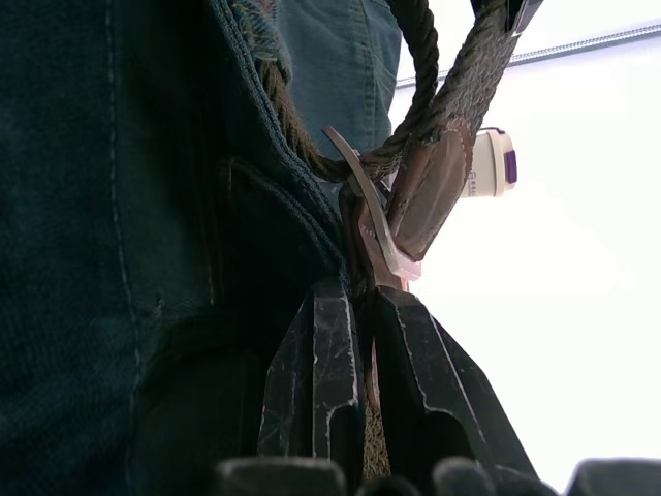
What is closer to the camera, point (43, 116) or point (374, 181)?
point (43, 116)

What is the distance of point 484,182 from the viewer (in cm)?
51.2

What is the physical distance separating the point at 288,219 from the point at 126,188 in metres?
0.038

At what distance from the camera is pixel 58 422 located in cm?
7.8

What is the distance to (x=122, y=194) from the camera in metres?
0.090

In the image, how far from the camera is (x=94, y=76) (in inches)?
3.29

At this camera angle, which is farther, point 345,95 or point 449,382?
point 345,95

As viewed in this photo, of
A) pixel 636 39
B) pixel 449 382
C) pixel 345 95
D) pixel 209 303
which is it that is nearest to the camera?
pixel 449 382

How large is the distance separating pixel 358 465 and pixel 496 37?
106mm

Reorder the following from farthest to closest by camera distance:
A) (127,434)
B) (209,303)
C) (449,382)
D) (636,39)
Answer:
1. (636,39)
2. (209,303)
3. (127,434)
4. (449,382)

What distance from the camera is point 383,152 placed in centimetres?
10.6

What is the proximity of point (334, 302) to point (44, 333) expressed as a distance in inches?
2.21

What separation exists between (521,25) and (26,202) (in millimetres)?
128

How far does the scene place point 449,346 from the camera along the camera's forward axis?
7.1cm

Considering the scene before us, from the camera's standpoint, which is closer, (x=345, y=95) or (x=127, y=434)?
(x=127, y=434)

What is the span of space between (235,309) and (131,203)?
44 millimetres

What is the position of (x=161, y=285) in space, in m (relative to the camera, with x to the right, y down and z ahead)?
(-0.042, 0.010, 0.101)

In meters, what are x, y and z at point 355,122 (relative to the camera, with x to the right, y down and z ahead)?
(0.018, -0.089, 0.287)

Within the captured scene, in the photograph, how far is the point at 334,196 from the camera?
0.107 metres

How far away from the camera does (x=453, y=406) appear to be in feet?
0.199

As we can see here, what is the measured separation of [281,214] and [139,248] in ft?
0.113

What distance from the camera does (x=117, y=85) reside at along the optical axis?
0.289 feet

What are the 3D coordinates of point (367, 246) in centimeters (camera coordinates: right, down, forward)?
(0.9, 0.0, 9.6)
